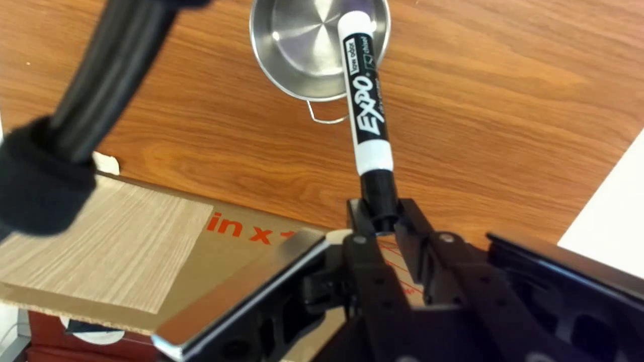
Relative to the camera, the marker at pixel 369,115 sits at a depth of 0.17 m.
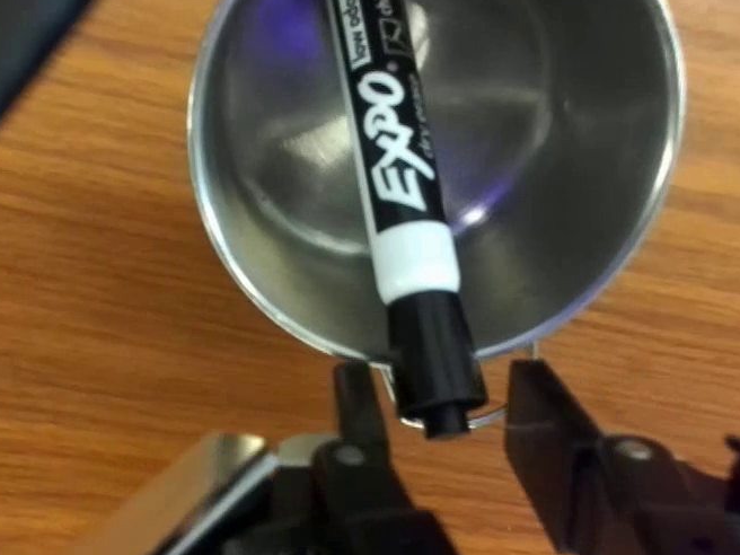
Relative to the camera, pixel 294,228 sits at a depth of 0.23 m.
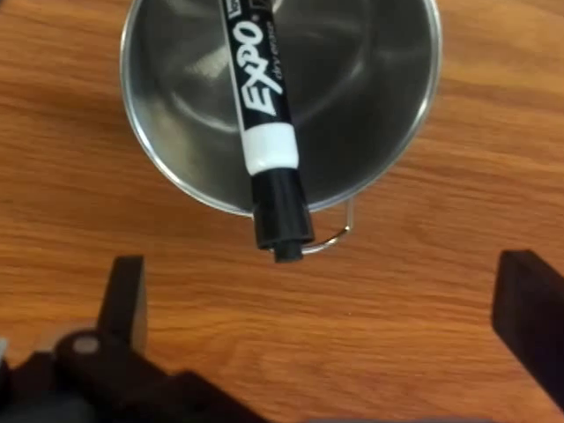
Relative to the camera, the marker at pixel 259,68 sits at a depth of 0.20 m.
